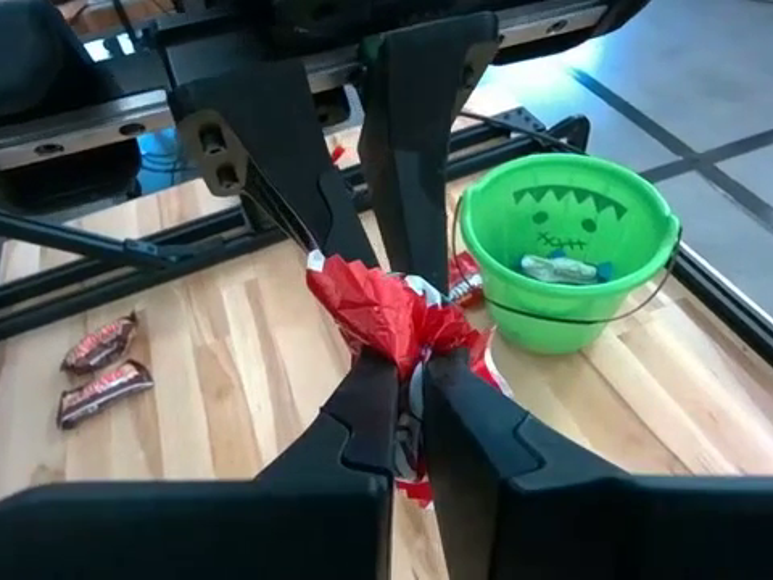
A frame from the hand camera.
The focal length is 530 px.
1. Any idea how wide the green bucket located at column 567, row 242 is?
A: 169 mm
B: 38 mm
C: 18 mm
D: 80 mm
A
2. How far from the camera would you say the green bucket located at column 567, row 242 is?
A: 528 mm
B: 244 mm
A
